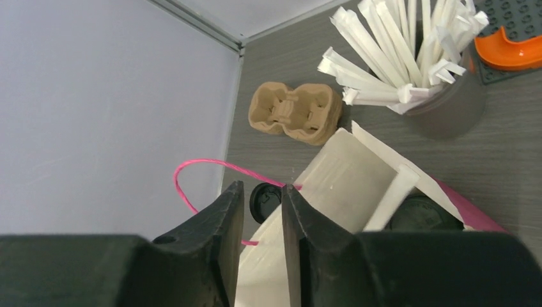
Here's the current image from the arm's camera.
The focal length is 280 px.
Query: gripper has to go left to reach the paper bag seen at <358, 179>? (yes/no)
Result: No.
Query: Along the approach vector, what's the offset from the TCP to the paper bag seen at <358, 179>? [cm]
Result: Roughly 7.8 cm.
